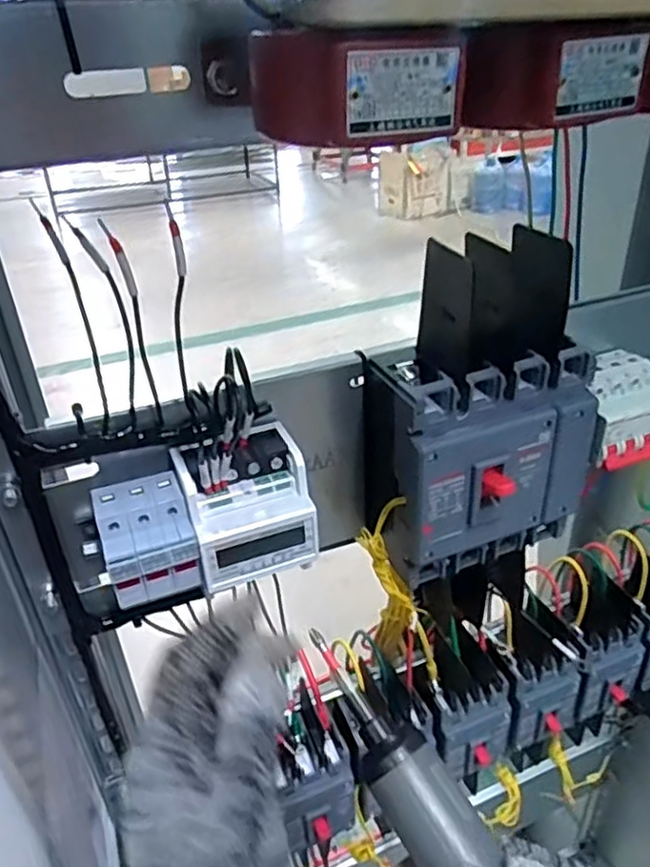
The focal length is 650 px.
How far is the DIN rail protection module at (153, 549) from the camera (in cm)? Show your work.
Endpoints: (133, 480), (162, 599)
Actual span ~ 7.6 cm
Apparent span = sqrt((162 - 133)**2 + (599 - 480)**2) = 122 px
Depth = focal length * actual span / apparent span = 650 * 7.6 / 122 = 40.5 cm
